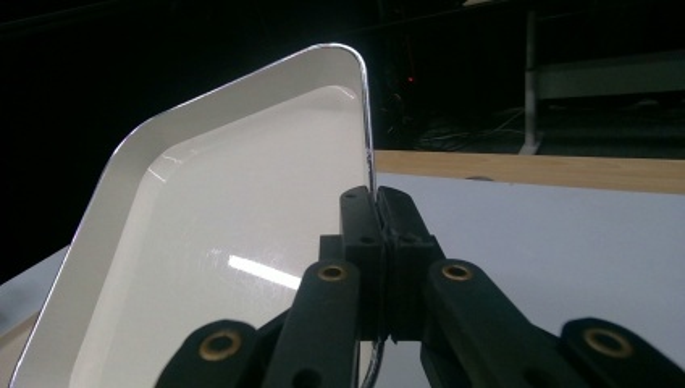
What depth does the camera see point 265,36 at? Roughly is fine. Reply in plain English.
The estimated depth of point 265,36 from the camera is 143 centimetres.

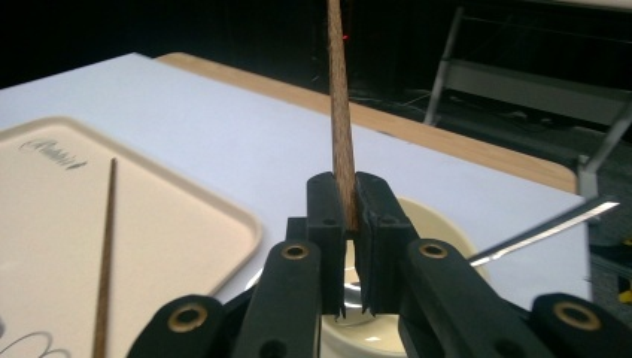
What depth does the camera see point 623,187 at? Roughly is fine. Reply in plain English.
The estimated depth of point 623,187 from the camera is 146 centimetres.

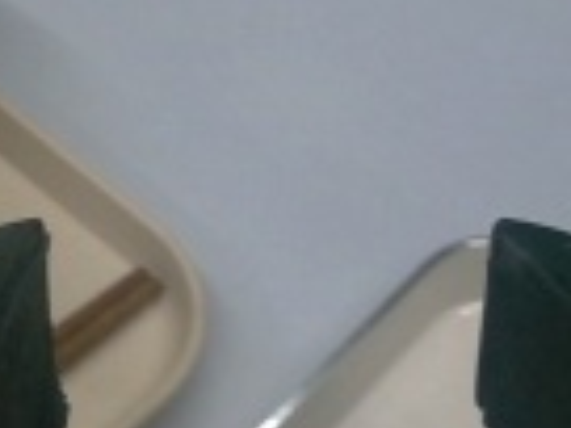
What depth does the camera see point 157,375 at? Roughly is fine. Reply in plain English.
The estimated depth of point 157,375 from the camera is 21 centimetres.

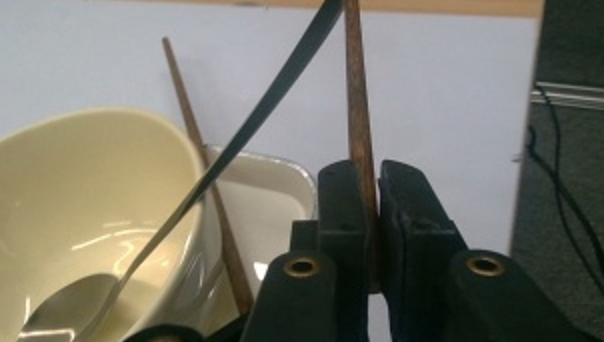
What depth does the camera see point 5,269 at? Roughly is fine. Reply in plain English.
The estimated depth of point 5,269 from the camera is 19 centimetres.

